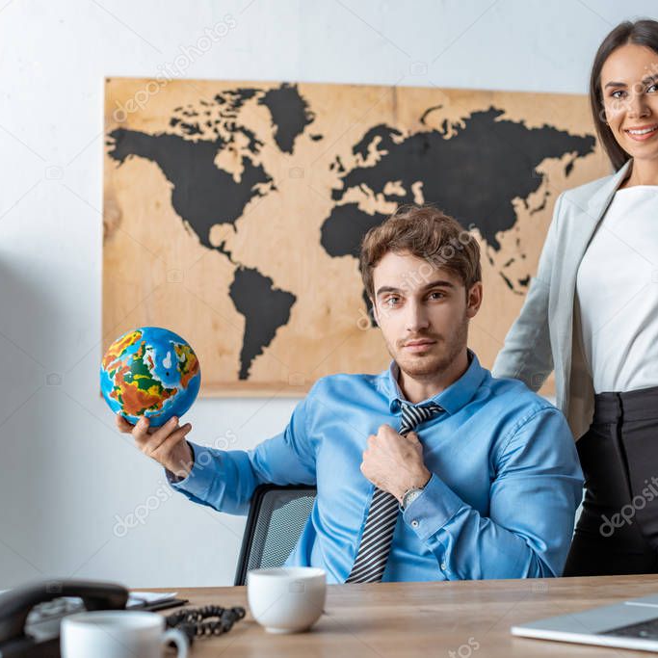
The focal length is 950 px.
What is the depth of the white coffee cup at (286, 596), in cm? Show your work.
Endpoints: (247, 600), (326, 600)
Real span ~ 9.0 cm
Span in the image = 326 - 247 = 79 px
Depth = focal length * real span / span in the image = 950 * 9.0 / 79 = 108.2 cm
